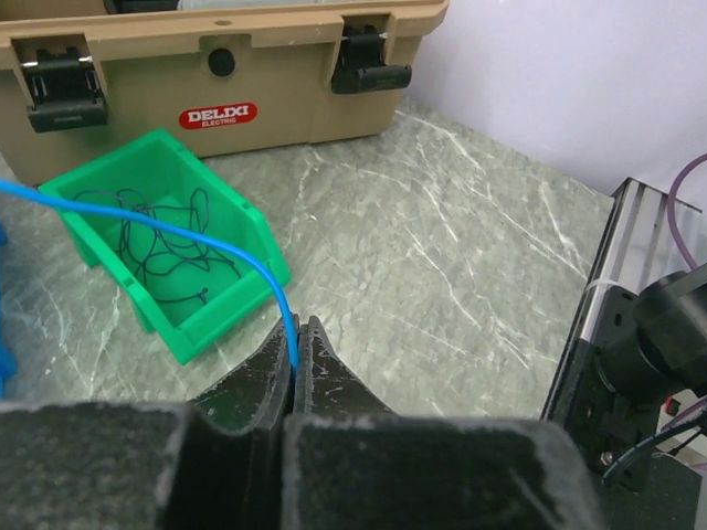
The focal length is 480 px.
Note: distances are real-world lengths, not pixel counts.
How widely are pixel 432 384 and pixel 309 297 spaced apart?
13.5 cm

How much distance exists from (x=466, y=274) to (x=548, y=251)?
10.8 cm

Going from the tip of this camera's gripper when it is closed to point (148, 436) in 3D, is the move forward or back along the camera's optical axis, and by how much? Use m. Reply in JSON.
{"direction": "back", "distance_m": 0.116}

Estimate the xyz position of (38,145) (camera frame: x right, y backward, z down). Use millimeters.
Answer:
(-286, -413, -109)

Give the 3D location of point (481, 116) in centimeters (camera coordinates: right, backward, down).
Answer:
(17.6, -67.4, -20.6)

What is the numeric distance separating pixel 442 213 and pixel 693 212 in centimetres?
32.7

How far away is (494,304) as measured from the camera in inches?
18.98

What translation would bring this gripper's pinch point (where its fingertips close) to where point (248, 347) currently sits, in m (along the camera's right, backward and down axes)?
(-0.076, -0.260, 0.053)

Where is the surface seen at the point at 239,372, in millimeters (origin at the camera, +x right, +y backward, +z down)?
(-23, -95, 22)

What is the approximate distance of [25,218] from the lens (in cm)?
43.8

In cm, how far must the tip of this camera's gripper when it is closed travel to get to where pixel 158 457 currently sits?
11.7

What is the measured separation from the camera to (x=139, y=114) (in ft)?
1.41

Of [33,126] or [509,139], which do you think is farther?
[509,139]

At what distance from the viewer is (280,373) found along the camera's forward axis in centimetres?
9.5

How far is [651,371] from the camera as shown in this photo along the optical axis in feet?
1.29

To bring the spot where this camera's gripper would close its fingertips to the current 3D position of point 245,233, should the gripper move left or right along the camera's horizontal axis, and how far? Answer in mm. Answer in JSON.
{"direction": "left", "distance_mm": 78}

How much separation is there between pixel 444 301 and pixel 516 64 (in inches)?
13.15

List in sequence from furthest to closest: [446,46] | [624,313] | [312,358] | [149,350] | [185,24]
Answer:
[446,46]
[624,313]
[149,350]
[185,24]
[312,358]

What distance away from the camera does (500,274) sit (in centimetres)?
50.6

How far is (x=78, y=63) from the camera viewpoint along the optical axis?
0.35 metres

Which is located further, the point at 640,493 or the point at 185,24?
the point at 640,493

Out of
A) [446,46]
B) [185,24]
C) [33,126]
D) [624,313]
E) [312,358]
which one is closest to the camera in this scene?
[312,358]

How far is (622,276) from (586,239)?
0.185 ft

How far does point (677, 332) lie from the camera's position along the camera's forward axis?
349 millimetres

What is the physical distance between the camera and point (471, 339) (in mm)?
454

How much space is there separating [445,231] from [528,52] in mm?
254

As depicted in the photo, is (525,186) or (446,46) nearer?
(525,186)
